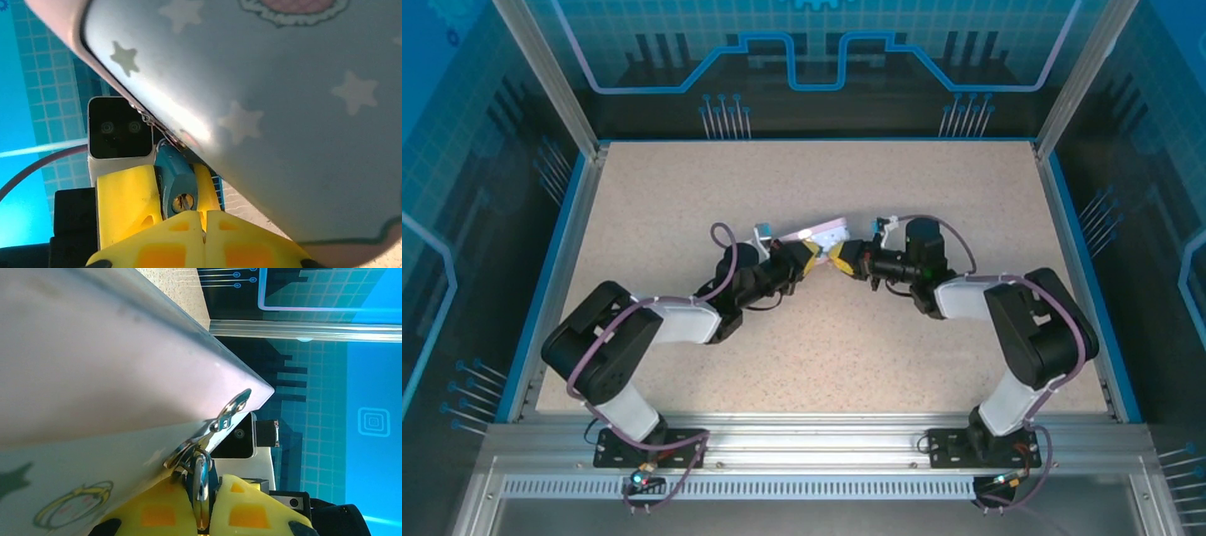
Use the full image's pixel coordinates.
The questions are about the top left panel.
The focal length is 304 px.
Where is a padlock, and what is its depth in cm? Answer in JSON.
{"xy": [176, 176], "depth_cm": 11.3}
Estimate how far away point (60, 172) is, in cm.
70.4
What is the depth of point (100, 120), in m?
0.202
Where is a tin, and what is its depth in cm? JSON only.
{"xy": [301, 79], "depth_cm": 5.4}
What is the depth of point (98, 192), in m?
0.130
